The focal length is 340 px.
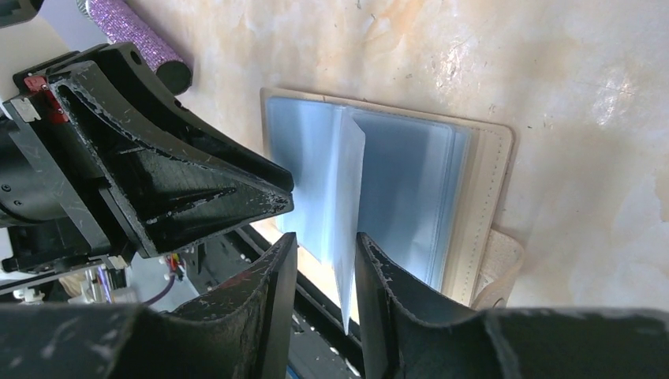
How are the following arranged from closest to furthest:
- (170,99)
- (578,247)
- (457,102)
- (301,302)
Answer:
(578,247) < (457,102) < (170,99) < (301,302)

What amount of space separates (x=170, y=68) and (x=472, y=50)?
0.269 metres

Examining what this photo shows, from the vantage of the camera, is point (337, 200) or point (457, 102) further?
point (337, 200)

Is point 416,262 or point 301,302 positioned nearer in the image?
point 416,262

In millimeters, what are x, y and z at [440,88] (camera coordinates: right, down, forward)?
(45, -44, 145)

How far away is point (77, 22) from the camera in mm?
530

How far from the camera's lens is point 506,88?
0.126 m

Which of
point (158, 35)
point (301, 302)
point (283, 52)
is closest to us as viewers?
point (283, 52)

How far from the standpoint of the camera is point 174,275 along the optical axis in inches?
18.69

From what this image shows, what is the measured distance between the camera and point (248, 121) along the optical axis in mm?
264

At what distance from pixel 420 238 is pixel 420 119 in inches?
2.16

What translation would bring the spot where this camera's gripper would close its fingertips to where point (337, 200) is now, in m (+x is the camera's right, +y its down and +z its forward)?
(0.005, -0.015, 0.044)

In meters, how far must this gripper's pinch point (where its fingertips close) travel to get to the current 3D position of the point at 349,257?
0.037

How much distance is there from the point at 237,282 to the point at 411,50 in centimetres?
12.2

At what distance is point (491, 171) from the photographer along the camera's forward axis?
0.443 feet

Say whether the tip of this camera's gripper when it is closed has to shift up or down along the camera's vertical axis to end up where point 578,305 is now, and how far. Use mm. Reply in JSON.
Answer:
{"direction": "down", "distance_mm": 21}

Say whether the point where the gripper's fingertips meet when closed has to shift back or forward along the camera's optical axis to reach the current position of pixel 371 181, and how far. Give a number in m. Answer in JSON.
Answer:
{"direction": "forward", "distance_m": 0.028}

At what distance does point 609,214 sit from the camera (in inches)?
4.34

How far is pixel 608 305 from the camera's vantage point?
0.379 feet

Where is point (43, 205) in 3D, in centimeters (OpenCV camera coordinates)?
(-14.5, 0.7, 16.8)

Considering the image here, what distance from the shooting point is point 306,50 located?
0.201 meters

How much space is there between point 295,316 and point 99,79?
0.671ft

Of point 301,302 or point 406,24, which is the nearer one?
point 406,24

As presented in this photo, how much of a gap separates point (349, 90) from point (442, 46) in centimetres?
5.7

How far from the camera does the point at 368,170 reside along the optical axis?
17.8 centimetres

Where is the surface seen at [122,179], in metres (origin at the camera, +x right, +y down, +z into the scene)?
(-0.103, -0.006, 0.164)

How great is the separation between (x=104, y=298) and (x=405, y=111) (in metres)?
1.298
